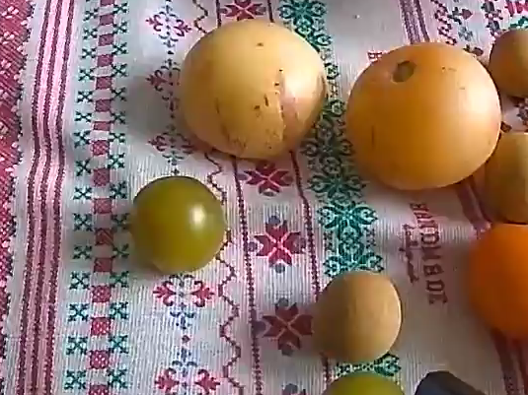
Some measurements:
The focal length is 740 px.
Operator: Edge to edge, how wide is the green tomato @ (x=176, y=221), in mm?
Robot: Close to 29 mm.
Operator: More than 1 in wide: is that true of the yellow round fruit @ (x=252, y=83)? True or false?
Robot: True.
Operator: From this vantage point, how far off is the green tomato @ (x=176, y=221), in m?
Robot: Close to 0.216 m.
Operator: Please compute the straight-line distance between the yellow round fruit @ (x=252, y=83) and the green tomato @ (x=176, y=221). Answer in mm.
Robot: Around 51 mm, point to point.
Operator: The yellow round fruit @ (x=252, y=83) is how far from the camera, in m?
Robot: About 0.230 m.
